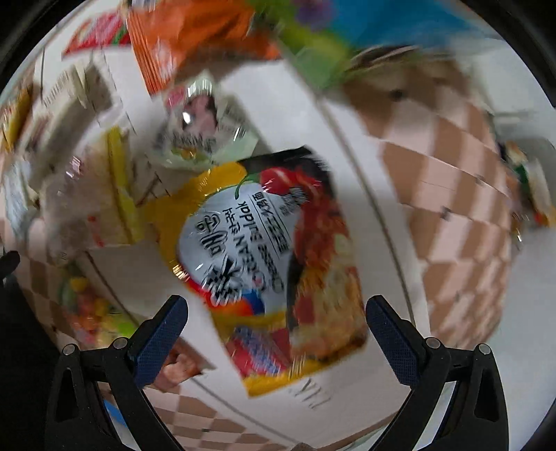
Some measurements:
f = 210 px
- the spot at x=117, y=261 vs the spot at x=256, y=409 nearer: spot at x=117, y=261
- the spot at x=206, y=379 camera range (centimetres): 27
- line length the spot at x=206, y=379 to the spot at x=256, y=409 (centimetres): 13
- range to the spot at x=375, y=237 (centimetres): 25
